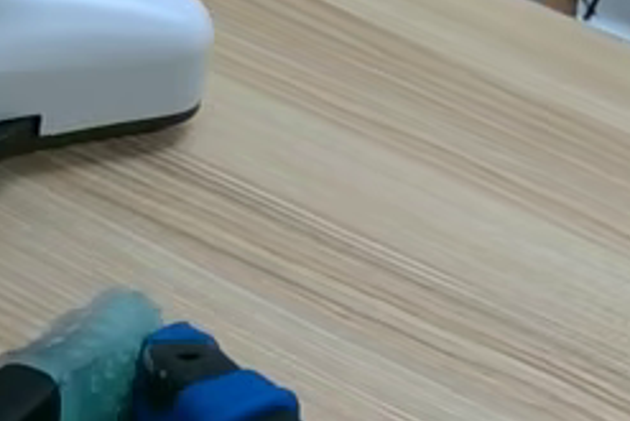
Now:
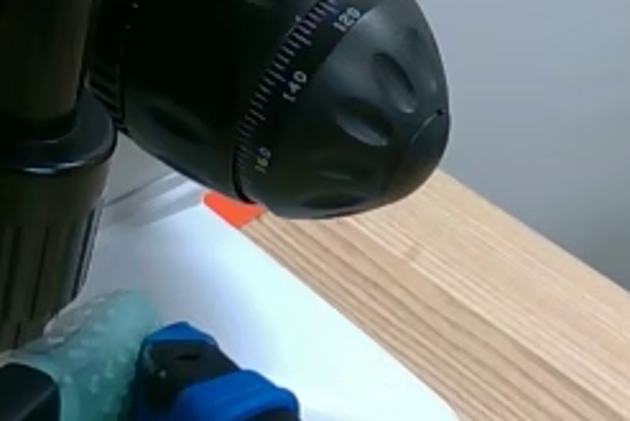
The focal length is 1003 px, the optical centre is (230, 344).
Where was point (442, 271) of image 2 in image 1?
out of view
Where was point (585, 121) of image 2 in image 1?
out of view
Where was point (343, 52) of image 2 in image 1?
out of view
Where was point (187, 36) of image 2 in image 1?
out of view
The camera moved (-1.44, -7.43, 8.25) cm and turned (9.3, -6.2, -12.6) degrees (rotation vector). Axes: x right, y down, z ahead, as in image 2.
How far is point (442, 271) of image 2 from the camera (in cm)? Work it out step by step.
In image 1: out of view, so can't triangulate
Depth by eye ≈ 38.1 cm
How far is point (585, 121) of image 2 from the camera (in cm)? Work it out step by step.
In image 1: out of view, so can't triangulate
Depth by eye ≈ 115.6 cm
